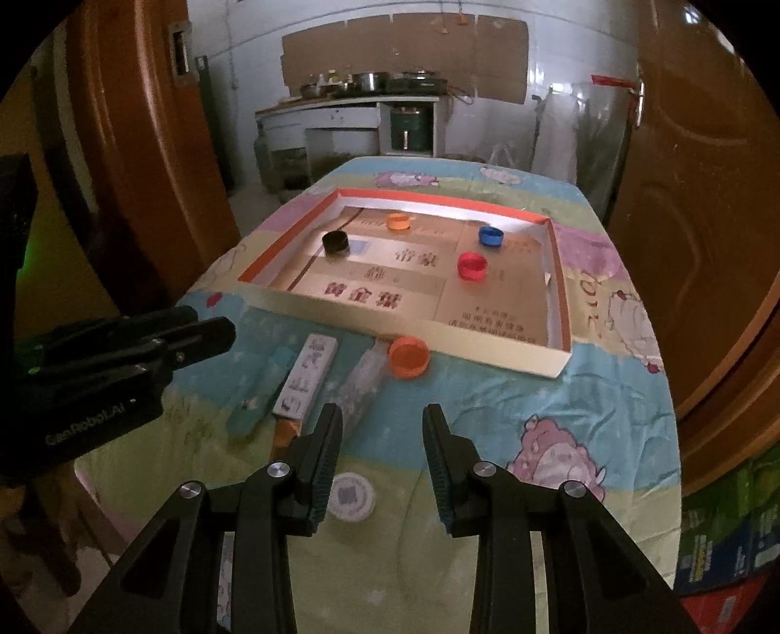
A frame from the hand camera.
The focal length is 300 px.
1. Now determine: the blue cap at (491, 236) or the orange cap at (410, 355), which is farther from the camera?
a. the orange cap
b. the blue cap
b. the blue cap
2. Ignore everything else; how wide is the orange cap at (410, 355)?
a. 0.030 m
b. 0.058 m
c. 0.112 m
a. 0.030 m
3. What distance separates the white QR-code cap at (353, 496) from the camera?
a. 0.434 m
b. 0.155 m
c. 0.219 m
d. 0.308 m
b. 0.155 m
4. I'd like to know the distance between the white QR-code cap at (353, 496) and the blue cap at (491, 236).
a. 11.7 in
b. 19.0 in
a. 11.7 in
